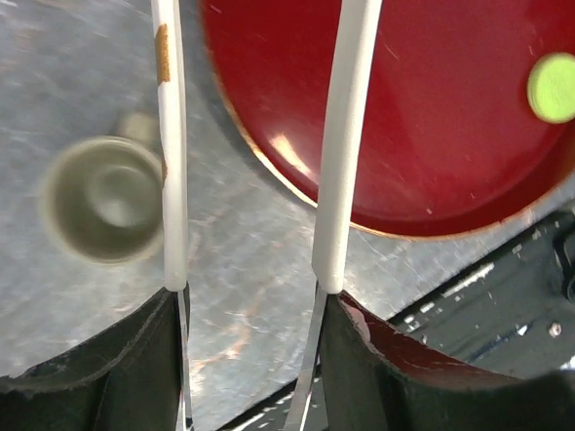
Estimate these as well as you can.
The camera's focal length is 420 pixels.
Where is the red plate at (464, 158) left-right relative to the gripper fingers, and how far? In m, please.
0.151 m right
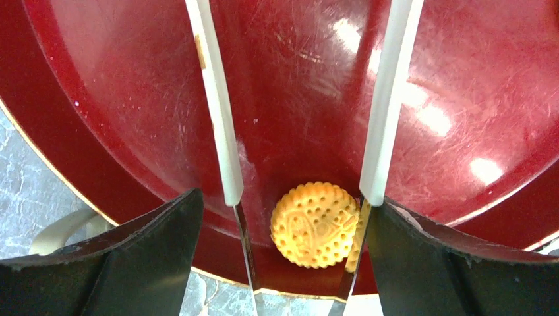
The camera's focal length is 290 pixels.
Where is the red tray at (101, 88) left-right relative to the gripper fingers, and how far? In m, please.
0.088 m left
